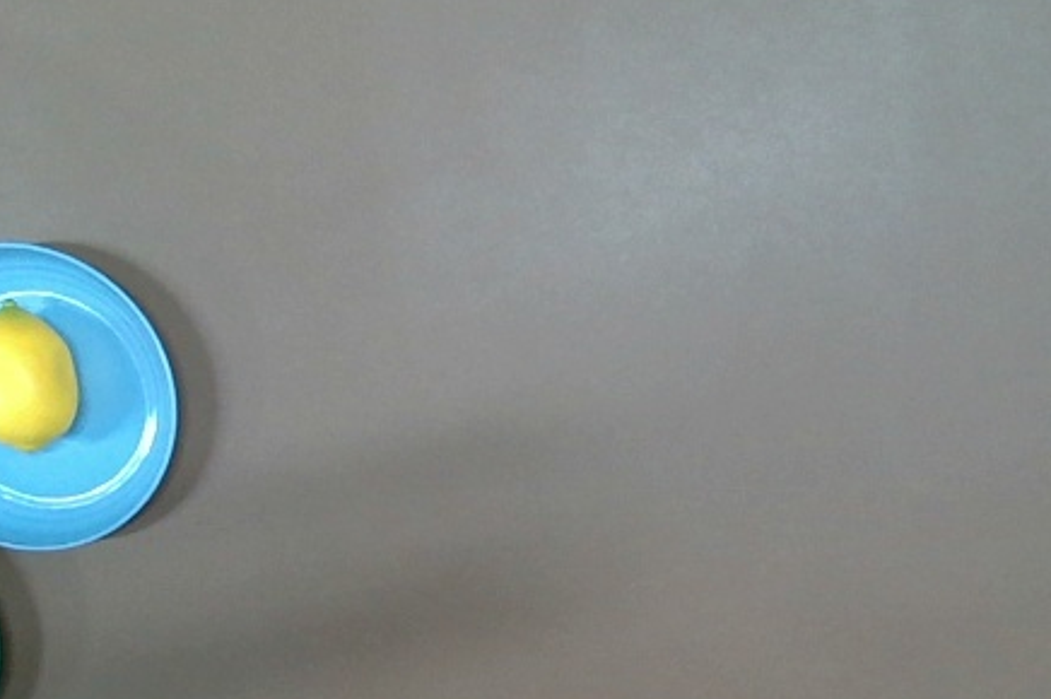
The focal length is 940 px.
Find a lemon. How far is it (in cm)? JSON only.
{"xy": [15, 360], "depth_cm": 55.0}
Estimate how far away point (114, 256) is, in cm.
59.6
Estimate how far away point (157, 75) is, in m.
0.573
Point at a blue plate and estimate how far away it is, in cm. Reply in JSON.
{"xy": [68, 492], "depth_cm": 61.7}
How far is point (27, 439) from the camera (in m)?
0.568
